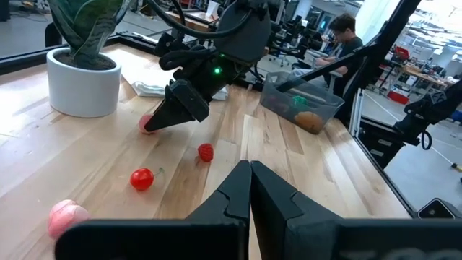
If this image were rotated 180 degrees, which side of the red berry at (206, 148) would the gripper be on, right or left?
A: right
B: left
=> B: left
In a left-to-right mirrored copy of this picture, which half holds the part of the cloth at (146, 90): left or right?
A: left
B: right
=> B: right
